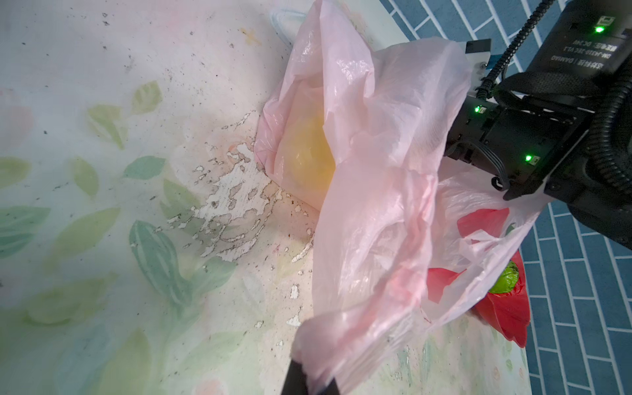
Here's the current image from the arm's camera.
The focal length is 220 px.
Tell me the distance from the camera to the green ball at column 504, row 281. I need it in inches. No need to be exact.
15
How far do you reckon the green ball at column 504, row 281 is from point column 81, row 380 in inches? No need to be exact.
21
From where this photo was taken, how far away is point column 235, row 196 in inches? No need to be exact.
8
